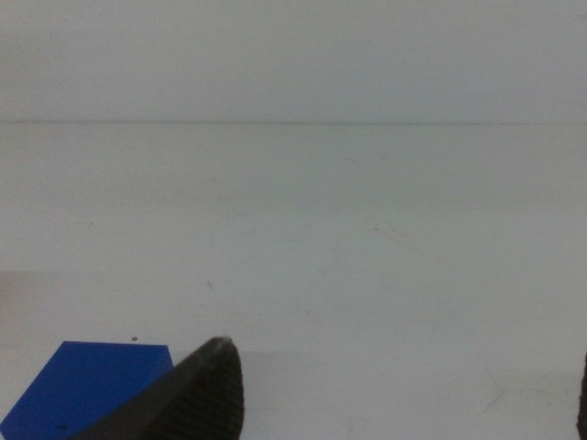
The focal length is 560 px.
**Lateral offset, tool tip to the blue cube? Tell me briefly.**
13.2 cm left.

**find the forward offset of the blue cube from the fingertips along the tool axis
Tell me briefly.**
Still 10.7 cm.

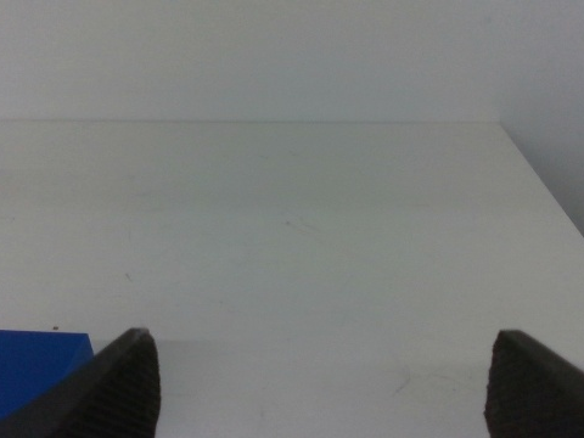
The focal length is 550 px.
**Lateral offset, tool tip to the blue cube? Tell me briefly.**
13.0 cm left.

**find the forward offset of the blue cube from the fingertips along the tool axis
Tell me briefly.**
Still 11.0 cm.

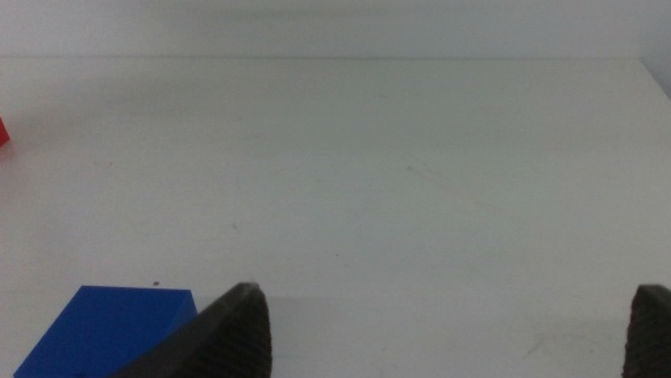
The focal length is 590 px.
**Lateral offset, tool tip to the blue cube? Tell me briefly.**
13.2 cm left.

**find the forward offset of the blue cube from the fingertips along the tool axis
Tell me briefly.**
Still 10.7 cm.

